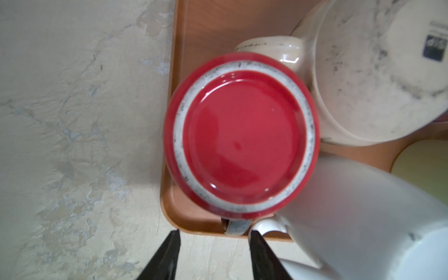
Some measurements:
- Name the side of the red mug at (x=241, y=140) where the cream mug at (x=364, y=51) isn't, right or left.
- Left.
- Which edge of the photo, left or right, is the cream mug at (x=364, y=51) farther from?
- Left.
